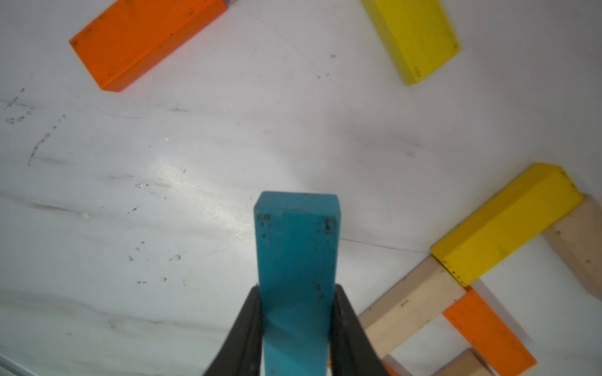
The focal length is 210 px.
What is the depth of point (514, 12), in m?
0.126
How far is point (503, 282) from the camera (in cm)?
16.8
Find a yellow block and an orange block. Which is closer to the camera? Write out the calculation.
Yellow block: at (542, 195), depth ≈ 13.7 cm
Orange block: at (475, 320), depth ≈ 16.1 cm
Comparison: 13.7 < 16.1
Closer to the camera: yellow block
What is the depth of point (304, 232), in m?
0.068
